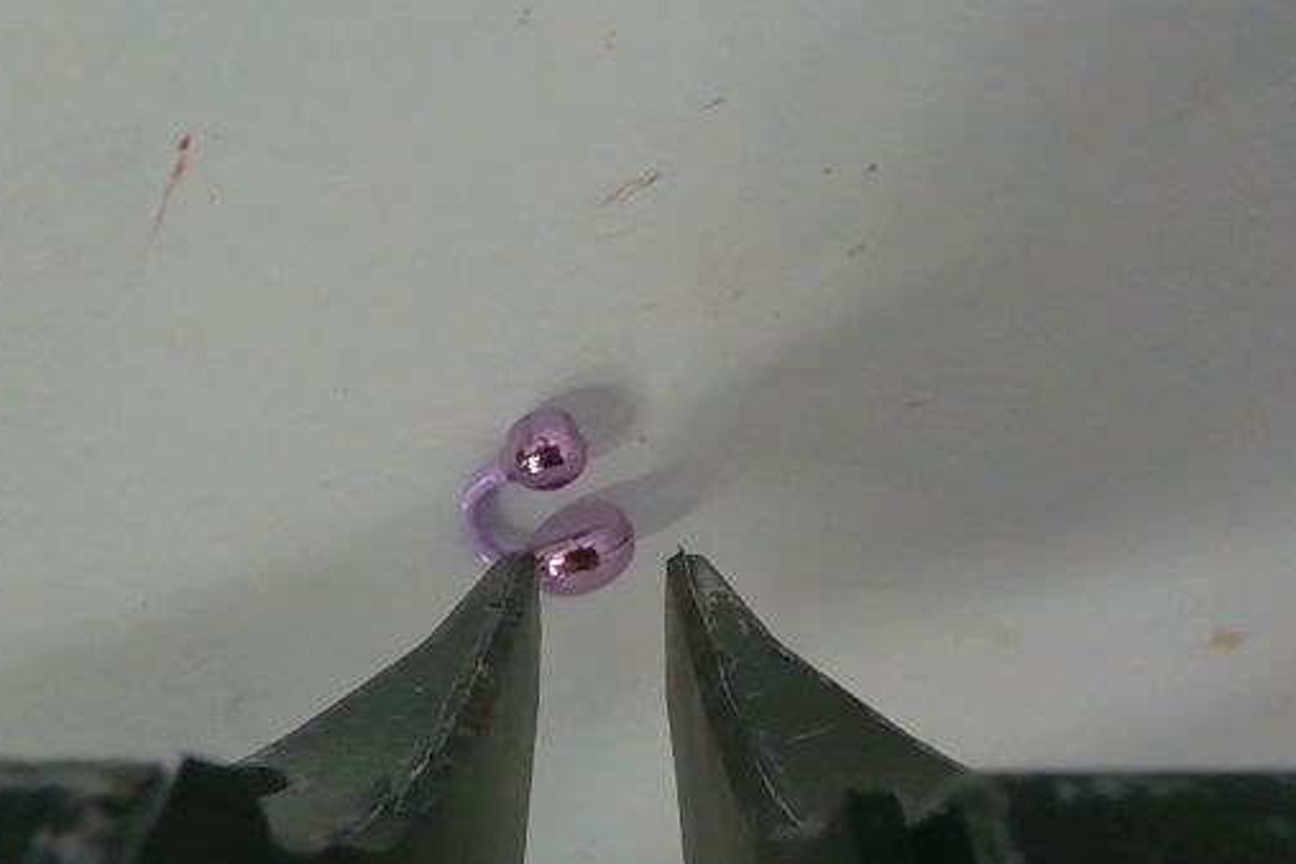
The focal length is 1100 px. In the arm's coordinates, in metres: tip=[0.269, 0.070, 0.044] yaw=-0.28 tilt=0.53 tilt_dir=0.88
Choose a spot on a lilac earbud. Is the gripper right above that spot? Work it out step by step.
Lilac earbud: at (584, 540)
Going straight down, the gripper lands at: (556, 484)
Offset right in the image ~ 0.004 m
Offset up in the image ~ -0.011 m
Image right, in the arm's axes = (cos(yaw), sin(yaw)) = (cos(-0.28), sin(-0.28)) = (0.961, -0.276)
Image up, in the arm's axes = (-sin(yaw), cos(yaw)) = (0.276, 0.961)
Move = offset right * image right + offset up * image up = 0.004 * (0.961, -0.276) + (-0.011) * (0.276, 0.961) = (0.001, -0.012) m
Target = tip + move = (0.269, 0.070) + (0.001, -0.012) = (0.270, 0.058) m
Length of the move = sqrt(0.001**2 + (-0.012)**2) = 0.012 m
Lined up (within 0.02 m)? 0.012 < 0.02, so yes
